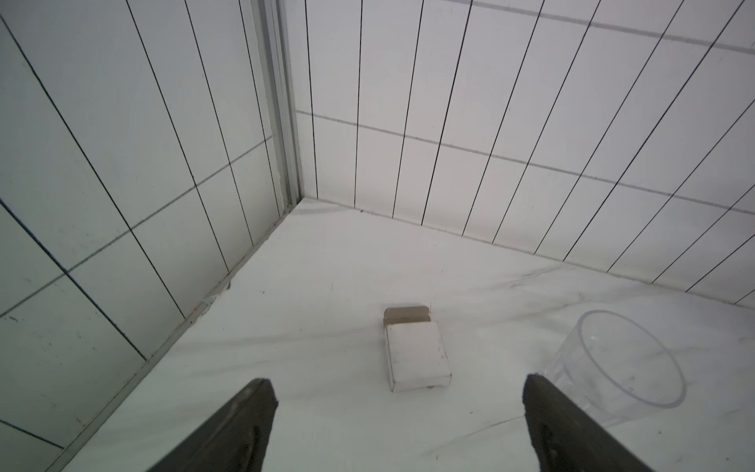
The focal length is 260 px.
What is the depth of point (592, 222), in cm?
42.3
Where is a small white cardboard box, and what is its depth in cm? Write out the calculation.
Position in the image: (418, 361)
Edges: (388, 358), (445, 351)
Size in the image = √((445 - 388)² + (358 - 351)²) = 57 px
Real size ≈ 6.1 cm
Depth = focal length · real size / size in the image = 260 · 6.1 / 57 = 27.8 cm
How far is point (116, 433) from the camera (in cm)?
21.7
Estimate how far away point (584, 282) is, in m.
0.413
